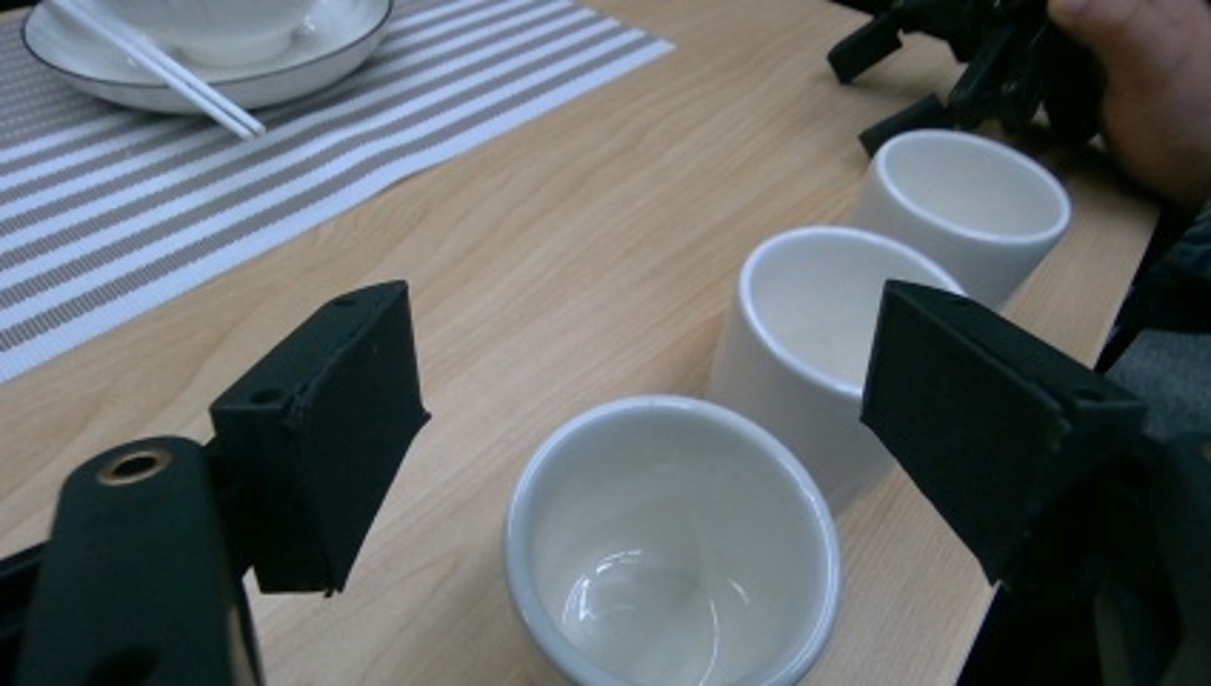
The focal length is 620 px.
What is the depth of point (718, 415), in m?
0.136
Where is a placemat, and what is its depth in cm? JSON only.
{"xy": [144, 201], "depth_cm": 27.6}
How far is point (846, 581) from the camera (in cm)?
18.3
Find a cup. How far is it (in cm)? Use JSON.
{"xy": [675, 555], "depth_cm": 17.0}
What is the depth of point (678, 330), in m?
0.246
